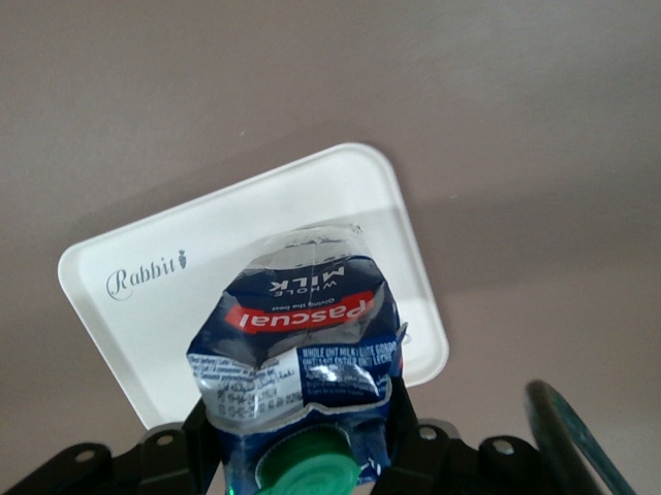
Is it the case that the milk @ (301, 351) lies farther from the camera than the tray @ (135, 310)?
no
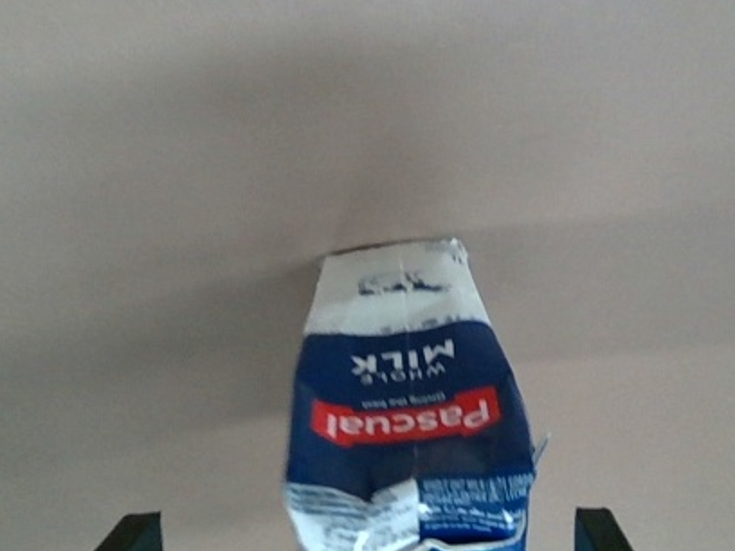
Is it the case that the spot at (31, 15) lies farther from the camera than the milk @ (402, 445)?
yes
